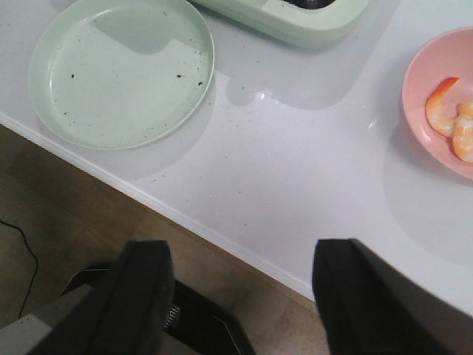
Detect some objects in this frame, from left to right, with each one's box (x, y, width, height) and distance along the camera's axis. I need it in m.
- pale green plate: [29, 0, 185, 149], 0.377 m
- light green appliance: [191, 0, 179, 49], 0.315 m
- pink bowl: [402, 27, 71, 152], 0.315 m
- shrimp: [426, 77, 32, 60], 0.324 m
- shrimp: [452, 102, 21, 61], 0.310 m

